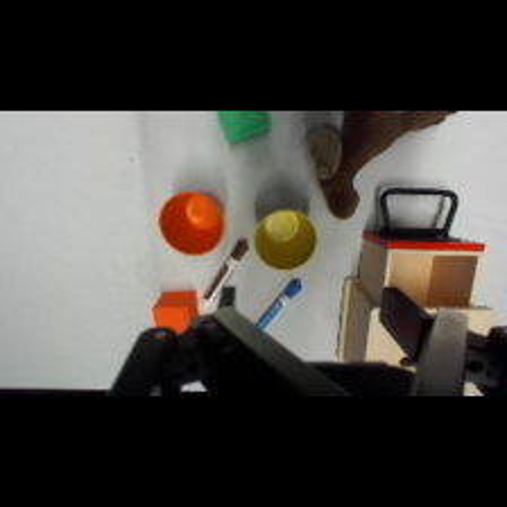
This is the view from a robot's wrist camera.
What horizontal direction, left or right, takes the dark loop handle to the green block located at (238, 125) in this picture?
left
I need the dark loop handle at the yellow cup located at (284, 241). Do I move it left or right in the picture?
left
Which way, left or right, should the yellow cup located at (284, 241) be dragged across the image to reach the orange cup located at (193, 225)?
left
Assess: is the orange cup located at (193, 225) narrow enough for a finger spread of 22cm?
yes
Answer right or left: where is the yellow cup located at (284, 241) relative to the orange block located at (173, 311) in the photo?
right
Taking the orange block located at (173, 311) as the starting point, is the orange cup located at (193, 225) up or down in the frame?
up
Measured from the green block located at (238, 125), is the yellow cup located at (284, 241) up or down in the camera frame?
down
